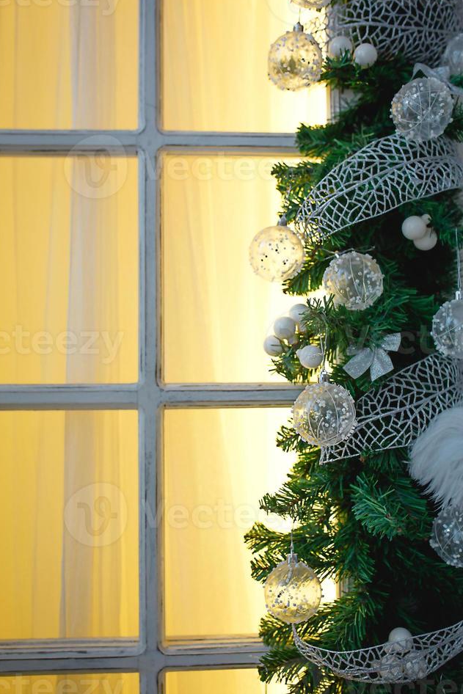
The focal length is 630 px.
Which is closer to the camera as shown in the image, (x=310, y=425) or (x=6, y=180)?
(x=310, y=425)

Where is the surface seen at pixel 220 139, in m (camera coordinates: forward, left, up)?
(1.05, 0.02, 0.35)

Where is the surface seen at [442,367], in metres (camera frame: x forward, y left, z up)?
(0.81, -0.27, -0.03)

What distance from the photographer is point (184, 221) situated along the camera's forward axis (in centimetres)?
105

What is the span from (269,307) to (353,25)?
430mm

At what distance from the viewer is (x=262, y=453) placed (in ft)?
3.38

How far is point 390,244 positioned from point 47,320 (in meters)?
0.55

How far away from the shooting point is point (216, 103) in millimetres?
1059

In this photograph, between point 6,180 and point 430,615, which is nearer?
point 430,615

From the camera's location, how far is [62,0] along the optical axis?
105 centimetres

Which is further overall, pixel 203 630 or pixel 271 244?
pixel 203 630

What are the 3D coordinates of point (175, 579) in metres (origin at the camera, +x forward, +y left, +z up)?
(1.01, 0.09, -0.38)

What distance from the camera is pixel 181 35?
1.06 m

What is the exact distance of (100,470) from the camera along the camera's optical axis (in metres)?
1.01

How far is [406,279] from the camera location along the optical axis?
33.6 inches

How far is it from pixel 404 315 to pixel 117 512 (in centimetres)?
56

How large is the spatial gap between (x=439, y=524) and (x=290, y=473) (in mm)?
265

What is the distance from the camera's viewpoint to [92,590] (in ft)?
3.28

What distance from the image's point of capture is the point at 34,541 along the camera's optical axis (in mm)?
1007

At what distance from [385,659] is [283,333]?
42 centimetres

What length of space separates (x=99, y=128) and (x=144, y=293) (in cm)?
29
